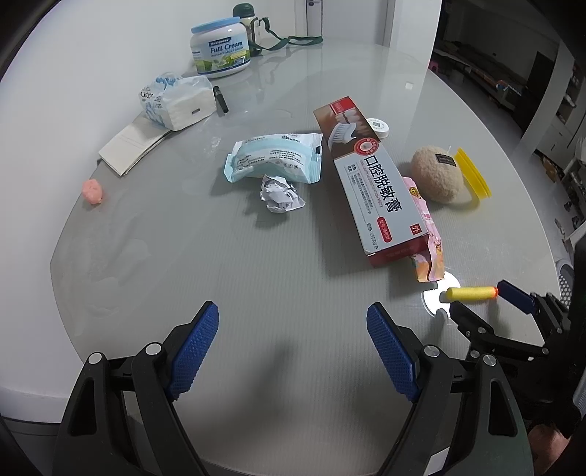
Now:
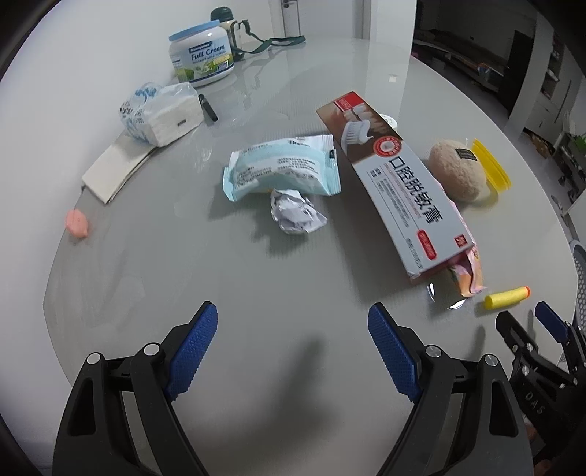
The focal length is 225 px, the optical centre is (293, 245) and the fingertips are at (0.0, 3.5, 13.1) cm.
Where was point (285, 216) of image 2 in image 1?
[271, 197]
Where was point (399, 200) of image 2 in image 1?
[367, 192]
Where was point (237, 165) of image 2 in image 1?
[238, 153]
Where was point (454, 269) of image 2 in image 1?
[414, 257]
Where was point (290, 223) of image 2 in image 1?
[274, 203]
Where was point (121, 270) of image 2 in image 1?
[129, 234]
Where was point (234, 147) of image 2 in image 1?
[239, 137]
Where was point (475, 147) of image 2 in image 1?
[458, 155]
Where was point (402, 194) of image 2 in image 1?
[370, 186]
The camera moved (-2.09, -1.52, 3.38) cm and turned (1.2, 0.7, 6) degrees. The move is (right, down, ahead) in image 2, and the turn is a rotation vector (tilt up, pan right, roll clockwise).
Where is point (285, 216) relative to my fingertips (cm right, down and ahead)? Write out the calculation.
Match in image 1: (271, 197)
Lens distortion: small
With the camera's turn undone = (271, 197) rotated by (-1.2, -0.7, -6) degrees = (264, 205)
Parallax in x = 264 − 285 = -21 px
Pixels from centre = 264 − 293 = -29 px
Depth = (focal length × move right − pixels from centre × move ahead) ÷ parallax = (225 × (-2.09) − (-29) × 3.38) ÷ (-21) = (-470.25 − (-98.02)) ÷ (-21) = -372.23 ÷ (-21) = 17.7 cm
Right of the camera = (x − centre x) × depth ÷ focal length = (285 − 293) × 17.7 ÷ 225 = -0.6 cm
Down from the camera = (y − centre y) × depth ÷ focal length = (216 − 245) × 17.7 ÷ 225 = -2.3 cm
Offset = (right, down, depth) − fingertips = (-0.6, -2.3, 17.7) − (0.0, 3.5, 13.1) = (-0.6, -5.8, 4.6) cm
Would closing now pinch that exact spot? no
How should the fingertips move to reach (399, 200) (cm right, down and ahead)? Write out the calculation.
Match in image 1: (367, 192)
Lens distortion: too large to triangulate
Depth by eye ≈ 14.6 cm
Right of the camera ≈ 7.6 cm
Down from the camera ≈ -3.2 cm
Offset = (right, down, depth) − fingertips = (7.6, -3.2, 14.6) − (0.0, 3.5, 13.1) = (7.6, -6.7, 1.5) cm
Would closing now pinch that exact spot? no
